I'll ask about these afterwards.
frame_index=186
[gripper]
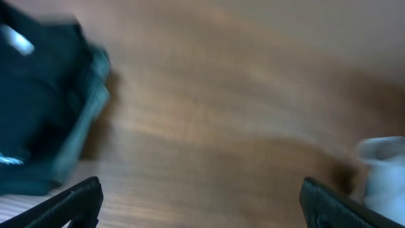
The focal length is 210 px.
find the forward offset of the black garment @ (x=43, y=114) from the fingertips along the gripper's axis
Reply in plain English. It's 15.5 cm.
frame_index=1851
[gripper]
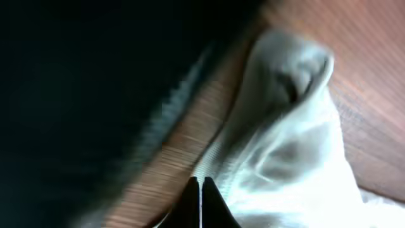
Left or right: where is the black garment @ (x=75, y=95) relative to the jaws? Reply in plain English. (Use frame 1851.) I'd say left.
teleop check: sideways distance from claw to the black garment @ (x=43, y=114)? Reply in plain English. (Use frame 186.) My estimate is 19.7 cm left.
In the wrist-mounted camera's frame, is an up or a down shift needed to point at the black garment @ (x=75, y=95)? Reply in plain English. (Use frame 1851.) Move the hand up.
